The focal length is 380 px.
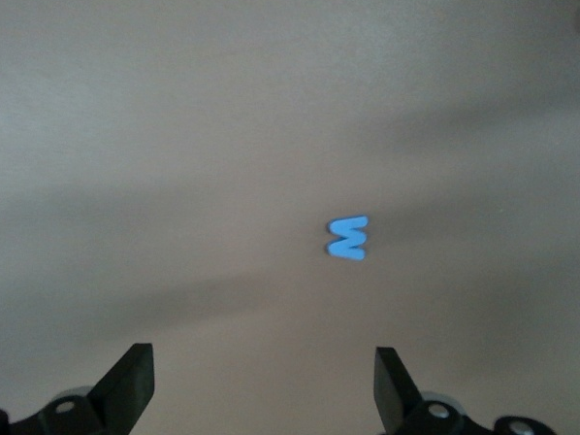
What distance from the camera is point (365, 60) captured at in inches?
11.53

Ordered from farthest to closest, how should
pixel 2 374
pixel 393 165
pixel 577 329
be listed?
pixel 577 329, pixel 2 374, pixel 393 165

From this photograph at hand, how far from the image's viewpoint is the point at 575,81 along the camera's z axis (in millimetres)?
309

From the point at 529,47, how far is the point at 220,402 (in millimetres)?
411

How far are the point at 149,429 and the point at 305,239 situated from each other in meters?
0.244

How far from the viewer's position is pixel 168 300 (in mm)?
330

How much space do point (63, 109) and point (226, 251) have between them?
0.168 m

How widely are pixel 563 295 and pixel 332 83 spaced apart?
29.9cm

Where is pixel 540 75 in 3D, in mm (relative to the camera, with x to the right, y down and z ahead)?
(204, -116, 306)

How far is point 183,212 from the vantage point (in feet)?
1.024

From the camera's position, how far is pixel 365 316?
13.70 inches

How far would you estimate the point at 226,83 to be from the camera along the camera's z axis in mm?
290

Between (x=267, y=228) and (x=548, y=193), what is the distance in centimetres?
25.0

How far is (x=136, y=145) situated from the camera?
29.6cm

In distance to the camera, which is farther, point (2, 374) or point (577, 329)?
point (577, 329)

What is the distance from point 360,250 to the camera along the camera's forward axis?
0.325m

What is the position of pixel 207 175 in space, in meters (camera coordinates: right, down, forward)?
(-0.067, -0.034, 0.306)

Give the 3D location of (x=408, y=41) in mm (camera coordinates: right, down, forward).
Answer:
(92, -136, 292)

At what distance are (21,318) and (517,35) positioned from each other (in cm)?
47.6

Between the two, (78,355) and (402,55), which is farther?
(78,355)

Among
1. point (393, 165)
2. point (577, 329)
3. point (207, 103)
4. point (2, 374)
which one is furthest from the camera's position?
point (577, 329)

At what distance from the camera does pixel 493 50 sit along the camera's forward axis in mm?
298

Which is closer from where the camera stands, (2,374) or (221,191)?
(221,191)
